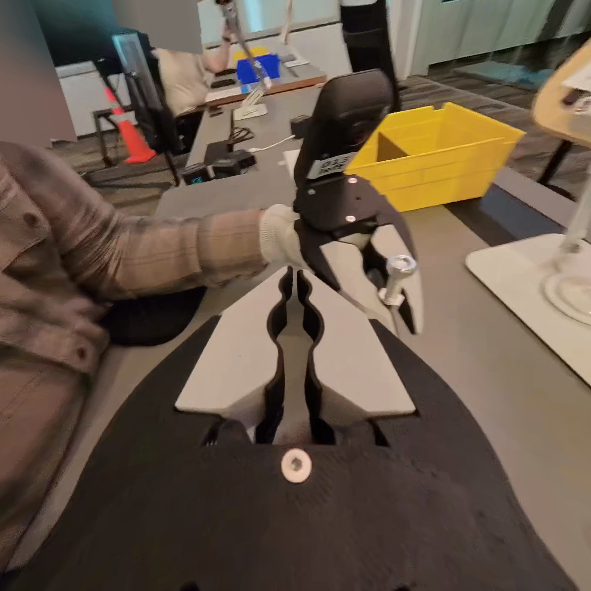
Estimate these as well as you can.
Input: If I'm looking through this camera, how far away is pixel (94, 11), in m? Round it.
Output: 2.39
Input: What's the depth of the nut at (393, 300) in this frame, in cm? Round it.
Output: 18
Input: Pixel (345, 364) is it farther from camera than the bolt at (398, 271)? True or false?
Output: False
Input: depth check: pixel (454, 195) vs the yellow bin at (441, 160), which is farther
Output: pixel (454, 195)
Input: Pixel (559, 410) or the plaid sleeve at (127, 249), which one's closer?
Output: pixel (559, 410)
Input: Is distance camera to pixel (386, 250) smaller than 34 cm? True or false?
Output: True
